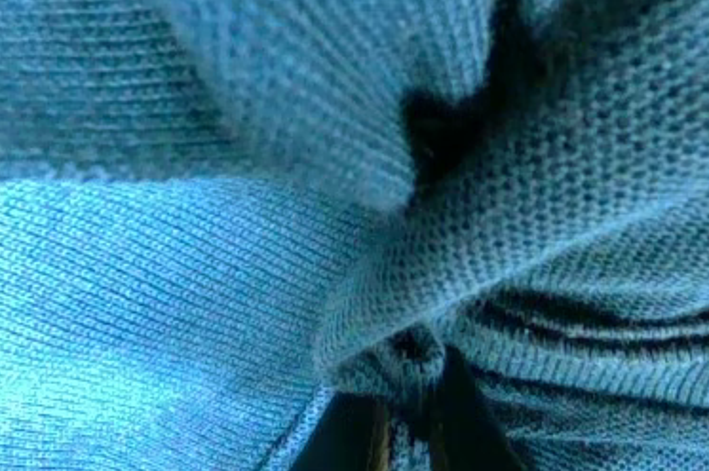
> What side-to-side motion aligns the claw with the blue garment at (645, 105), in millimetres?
right: 26
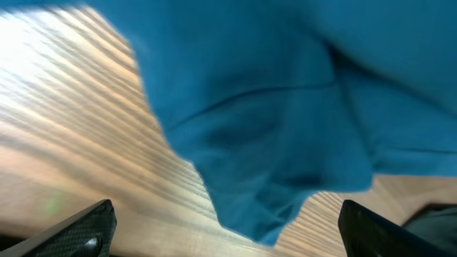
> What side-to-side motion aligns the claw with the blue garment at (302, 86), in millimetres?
right: 58
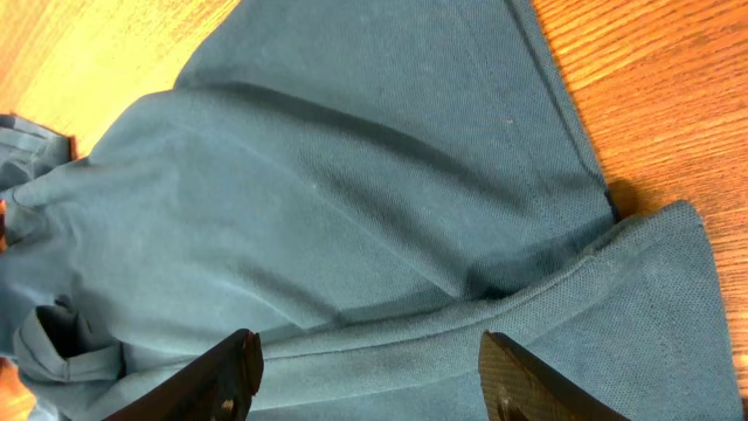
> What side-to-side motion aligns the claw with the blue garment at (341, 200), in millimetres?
left: 18
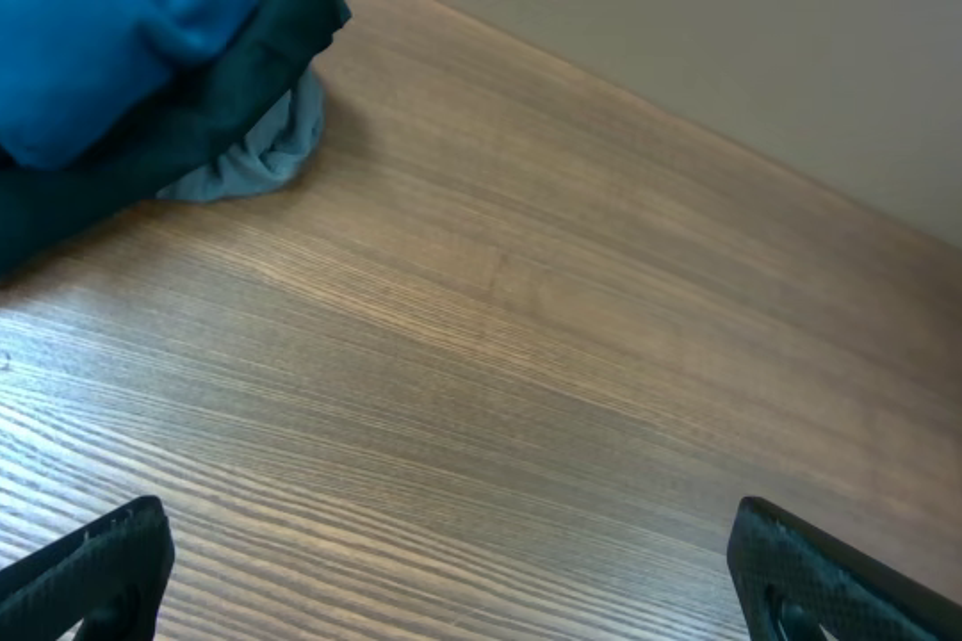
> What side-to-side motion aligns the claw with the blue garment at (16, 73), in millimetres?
left: 195
